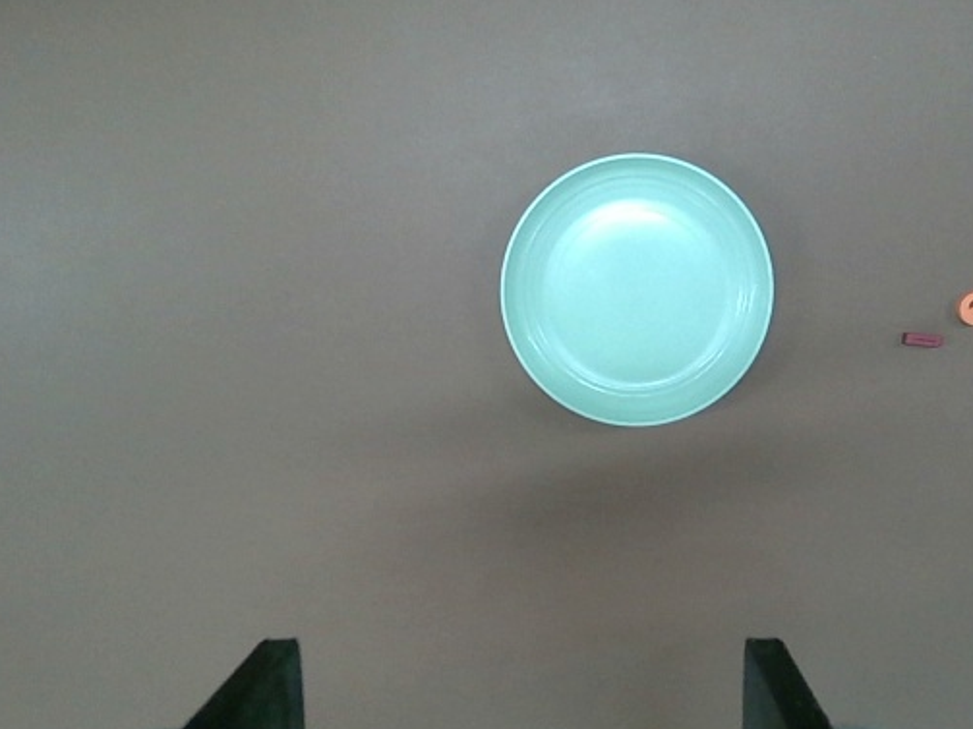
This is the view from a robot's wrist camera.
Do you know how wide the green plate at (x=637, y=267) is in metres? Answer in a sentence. The green plate at (x=637, y=267) is approximately 0.196 m in width.
